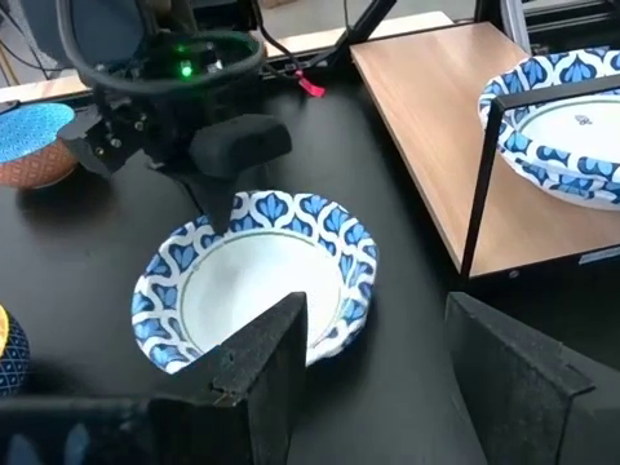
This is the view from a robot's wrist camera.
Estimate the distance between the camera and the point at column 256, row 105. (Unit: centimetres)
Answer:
56.5
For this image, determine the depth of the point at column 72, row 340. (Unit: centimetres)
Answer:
34.9
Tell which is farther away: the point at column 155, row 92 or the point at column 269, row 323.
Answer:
point at column 155, row 92
